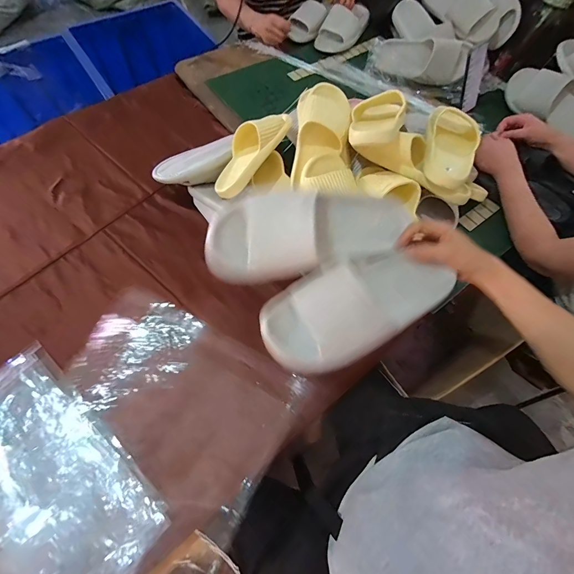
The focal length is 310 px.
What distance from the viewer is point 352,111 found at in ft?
2.10

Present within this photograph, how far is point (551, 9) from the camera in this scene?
2.873ft

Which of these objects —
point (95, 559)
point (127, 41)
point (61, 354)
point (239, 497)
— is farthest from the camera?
point (127, 41)

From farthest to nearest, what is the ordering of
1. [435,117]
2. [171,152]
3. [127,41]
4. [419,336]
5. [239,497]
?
1. [127,41]
2. [419,336]
3. [171,152]
4. [435,117]
5. [239,497]

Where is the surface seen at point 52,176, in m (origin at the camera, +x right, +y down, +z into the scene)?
(-0.579, -0.273, 0.762)

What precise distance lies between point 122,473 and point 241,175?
579 mm

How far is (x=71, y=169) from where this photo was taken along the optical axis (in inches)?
30.48

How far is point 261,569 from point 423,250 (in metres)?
0.52

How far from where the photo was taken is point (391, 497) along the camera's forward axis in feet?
1.12

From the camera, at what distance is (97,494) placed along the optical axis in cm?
48.8

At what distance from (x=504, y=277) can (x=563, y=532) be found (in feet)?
0.99

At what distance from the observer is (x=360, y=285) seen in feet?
1.26

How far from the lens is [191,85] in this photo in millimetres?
917

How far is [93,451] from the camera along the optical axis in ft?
1.67

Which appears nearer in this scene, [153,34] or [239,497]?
[239,497]

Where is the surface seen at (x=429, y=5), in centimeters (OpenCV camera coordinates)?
(46.0, -90.6, 99.3)

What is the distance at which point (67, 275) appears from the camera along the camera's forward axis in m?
0.65

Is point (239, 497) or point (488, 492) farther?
point (239, 497)

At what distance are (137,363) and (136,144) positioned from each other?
2.173ft

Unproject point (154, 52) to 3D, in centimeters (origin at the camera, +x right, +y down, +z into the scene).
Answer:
(-61.6, -108.6, 143.1)

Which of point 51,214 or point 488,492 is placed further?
point 51,214

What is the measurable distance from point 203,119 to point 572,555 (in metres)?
1.00

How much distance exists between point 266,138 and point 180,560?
3.369ft
